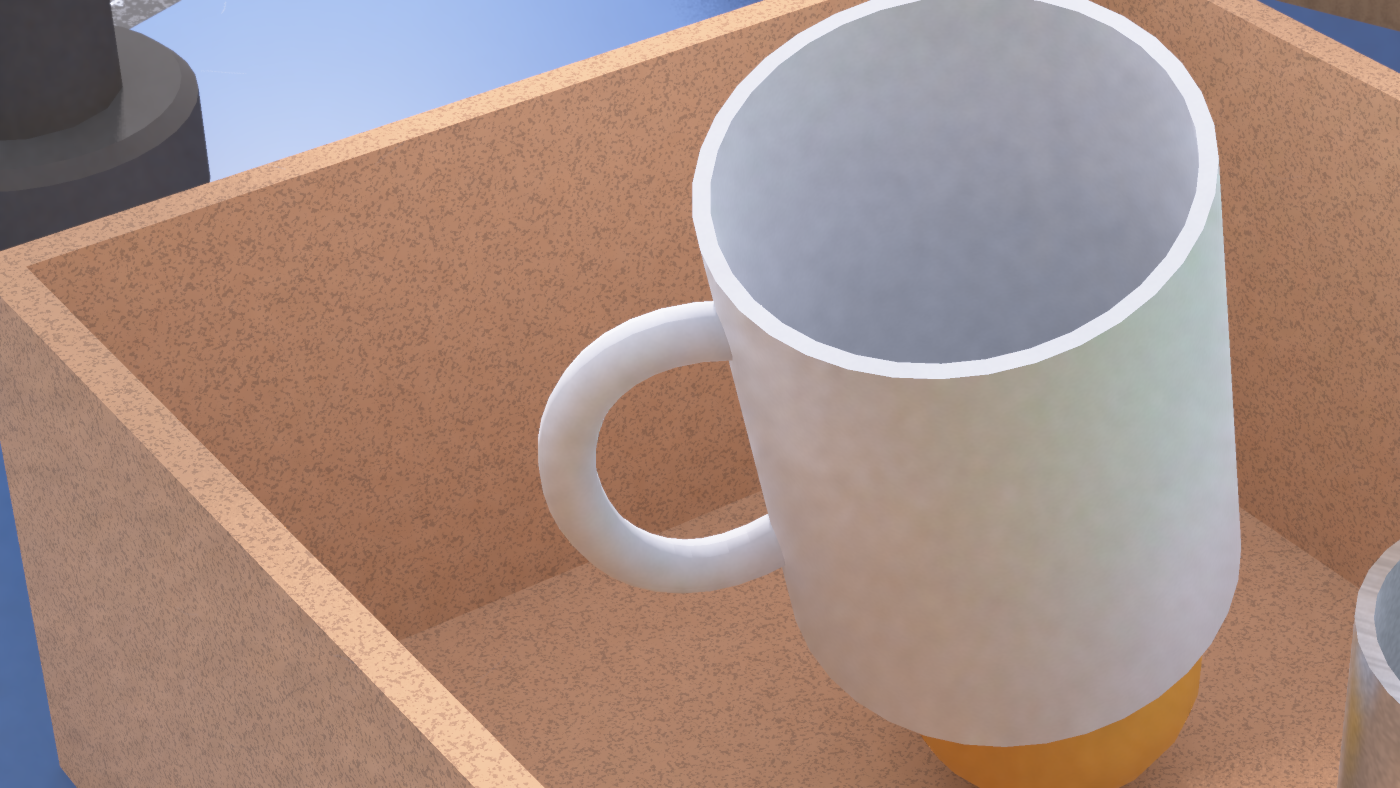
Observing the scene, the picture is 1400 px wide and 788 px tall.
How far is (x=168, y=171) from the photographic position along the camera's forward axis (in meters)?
0.811

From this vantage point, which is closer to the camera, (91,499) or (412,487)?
(91,499)

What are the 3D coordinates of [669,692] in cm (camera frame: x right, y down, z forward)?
(-0.6, 6.2, 65.5)

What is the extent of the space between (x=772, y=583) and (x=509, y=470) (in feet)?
0.209

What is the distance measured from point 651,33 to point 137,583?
0.395m

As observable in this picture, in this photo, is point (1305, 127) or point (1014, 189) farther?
point (1305, 127)

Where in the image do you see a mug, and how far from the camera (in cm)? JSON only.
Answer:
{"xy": [967, 480], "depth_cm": 50.3}

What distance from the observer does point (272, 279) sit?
611mm

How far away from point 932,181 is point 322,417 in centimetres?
14.2

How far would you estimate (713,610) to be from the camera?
67.8cm

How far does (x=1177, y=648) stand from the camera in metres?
0.561

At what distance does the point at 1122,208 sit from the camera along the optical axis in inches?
21.99

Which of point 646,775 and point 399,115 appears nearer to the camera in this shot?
point 646,775

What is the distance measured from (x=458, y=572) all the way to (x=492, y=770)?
22.2cm

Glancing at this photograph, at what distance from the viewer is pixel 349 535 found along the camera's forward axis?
65.2 cm

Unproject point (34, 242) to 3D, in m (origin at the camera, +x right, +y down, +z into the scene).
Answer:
(-0.124, -0.028, 0.586)

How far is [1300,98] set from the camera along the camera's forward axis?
640 mm

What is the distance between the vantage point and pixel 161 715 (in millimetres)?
572
